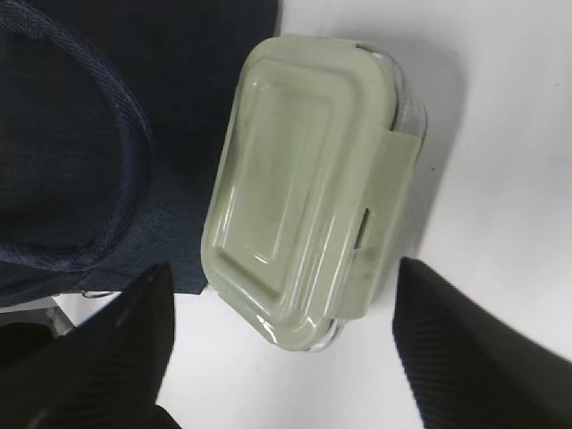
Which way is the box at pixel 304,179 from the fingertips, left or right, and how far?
right: 1.1 cm
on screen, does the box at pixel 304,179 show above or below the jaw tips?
above
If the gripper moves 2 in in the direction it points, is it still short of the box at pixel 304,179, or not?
yes
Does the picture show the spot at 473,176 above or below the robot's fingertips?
above
